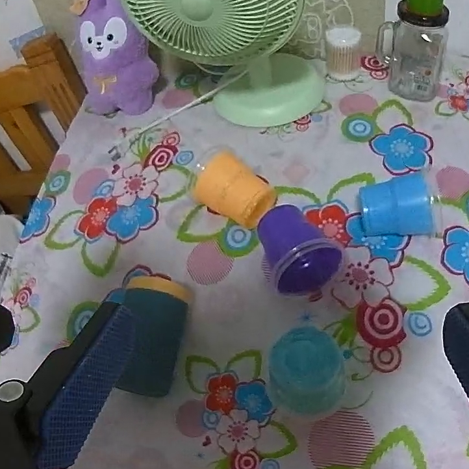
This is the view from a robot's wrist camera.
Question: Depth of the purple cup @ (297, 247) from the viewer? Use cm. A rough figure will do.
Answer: 35

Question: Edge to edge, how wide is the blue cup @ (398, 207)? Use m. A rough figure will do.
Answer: 0.07

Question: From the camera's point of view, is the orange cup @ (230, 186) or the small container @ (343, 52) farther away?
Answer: small container

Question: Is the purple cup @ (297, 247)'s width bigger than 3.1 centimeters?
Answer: Yes

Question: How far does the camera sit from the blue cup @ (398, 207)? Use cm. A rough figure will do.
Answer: 39

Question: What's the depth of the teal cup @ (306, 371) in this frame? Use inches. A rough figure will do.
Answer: 11

